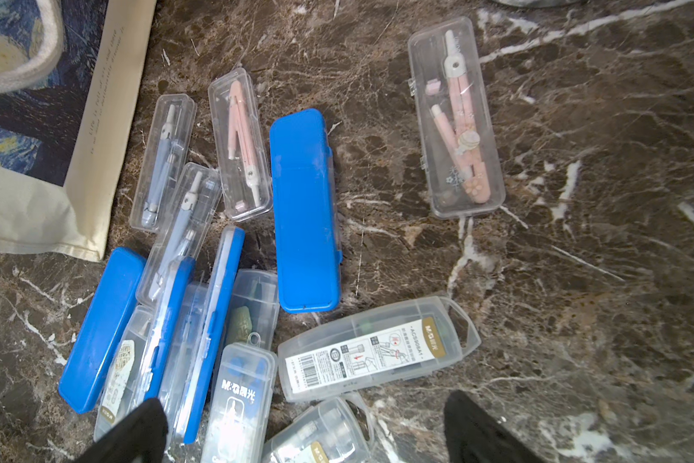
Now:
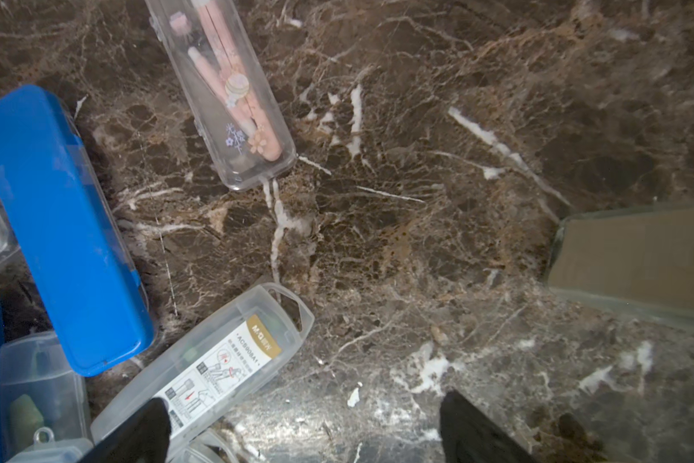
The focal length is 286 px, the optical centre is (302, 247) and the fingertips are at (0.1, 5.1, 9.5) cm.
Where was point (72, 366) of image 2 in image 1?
[281, 300]
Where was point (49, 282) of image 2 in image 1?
[285, 239]
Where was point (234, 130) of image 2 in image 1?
[456, 172]
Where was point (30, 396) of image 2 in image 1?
[248, 309]
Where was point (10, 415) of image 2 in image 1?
[231, 316]
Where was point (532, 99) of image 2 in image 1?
out of view
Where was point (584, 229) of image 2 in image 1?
out of view
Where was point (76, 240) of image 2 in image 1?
[311, 217]
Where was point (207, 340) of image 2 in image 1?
[383, 322]
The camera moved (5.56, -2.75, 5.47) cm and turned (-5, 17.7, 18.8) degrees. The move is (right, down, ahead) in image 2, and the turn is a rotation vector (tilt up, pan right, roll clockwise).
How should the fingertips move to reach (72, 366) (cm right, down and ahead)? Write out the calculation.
Same point in image 1: (281, 300)
Lens distortion: small
Corrected for the turn = (281, 300) rotated by (5, -17.7, -18.8) degrees = (205, 296)
Parallax in x = 205 − 72 = 133 px
Pixels from centre = 205 − 302 = -97 px
Depth = (focal length × move right − pixels from centre × move ahead) ÷ parallax = (286 × 5.56 − (-97) × 5.47) ÷ 133 = (1590.16 − (-530.59)) ÷ 133 = 2120.75 ÷ 133 = 15.9 cm
Right of the camera ≈ -12.8 cm
Down from the camera ≈ 6.2 cm
From the fingertips = (right, down, depth) − fingertips = (-12.8, 6.2, 15.9) − (0.1, 5.1, 9.5) = (-12.9, 1.1, 6.4) cm
Between the fingers? no
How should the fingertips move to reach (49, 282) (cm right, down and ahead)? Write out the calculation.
Same point in image 1: (285, 239)
Lens distortion: small
Corrected for the turn = (285, 239) rotated by (5, -17.7, -18.8) degrees = (187, 234)
Parallax in x = 187 − 49 = 138 px
Pixels from centre = 187 − 302 = -115 px
Depth = (focal length × move right − pixels from centre × move ahead) ÷ parallax = (286 × 5.56 − (-115) × 5.47) ÷ 138 = (1590.16 − (-629.05)) ÷ 138 = 2219.21 ÷ 138 = 16.1 cm
Right of the camera ≈ -14.3 cm
Down from the camera ≈ 1.8 cm
From the fingertips = (right, down, depth) − fingertips = (-14.3, 1.8, 16.1) − (0.1, 5.1, 9.5) = (-14.4, -3.3, 6.6) cm
Between the fingers? no
